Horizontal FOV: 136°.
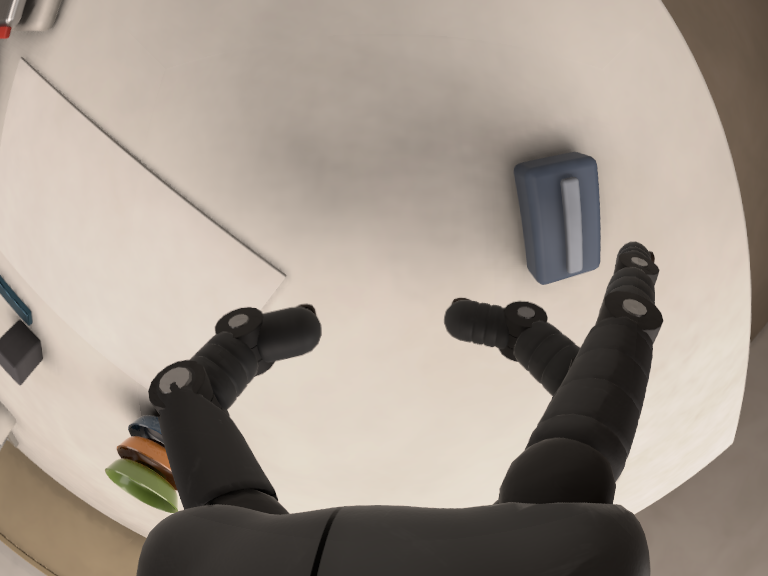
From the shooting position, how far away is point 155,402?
0.243 ft

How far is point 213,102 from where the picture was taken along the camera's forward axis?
14.1 centimetres

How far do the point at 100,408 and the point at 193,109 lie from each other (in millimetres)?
418

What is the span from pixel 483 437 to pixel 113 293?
36.2cm

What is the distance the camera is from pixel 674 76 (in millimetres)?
117

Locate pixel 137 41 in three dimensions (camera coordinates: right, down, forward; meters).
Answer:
(-0.149, -0.149, 0.114)

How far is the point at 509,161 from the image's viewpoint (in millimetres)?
159

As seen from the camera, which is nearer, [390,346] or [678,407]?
[390,346]

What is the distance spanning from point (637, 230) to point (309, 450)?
352 mm

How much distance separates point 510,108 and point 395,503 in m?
0.454

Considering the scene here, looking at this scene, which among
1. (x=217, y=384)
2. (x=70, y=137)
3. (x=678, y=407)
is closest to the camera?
(x=217, y=384)

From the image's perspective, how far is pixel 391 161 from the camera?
161 mm

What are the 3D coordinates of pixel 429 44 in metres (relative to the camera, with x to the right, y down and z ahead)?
(0.023, -0.121, 0.129)

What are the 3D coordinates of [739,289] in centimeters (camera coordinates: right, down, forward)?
(38.8, 0.2, 19.8)

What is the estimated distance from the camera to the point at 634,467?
0.381m

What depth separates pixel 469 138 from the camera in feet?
0.504

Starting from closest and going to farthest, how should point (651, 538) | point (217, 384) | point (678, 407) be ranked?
point (217, 384)
point (678, 407)
point (651, 538)

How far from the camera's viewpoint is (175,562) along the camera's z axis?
26mm

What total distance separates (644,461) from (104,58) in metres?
0.818

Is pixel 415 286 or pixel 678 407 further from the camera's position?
pixel 678 407

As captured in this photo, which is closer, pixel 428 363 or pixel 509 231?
pixel 509 231

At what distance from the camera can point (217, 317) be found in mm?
210

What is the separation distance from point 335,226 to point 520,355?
123mm
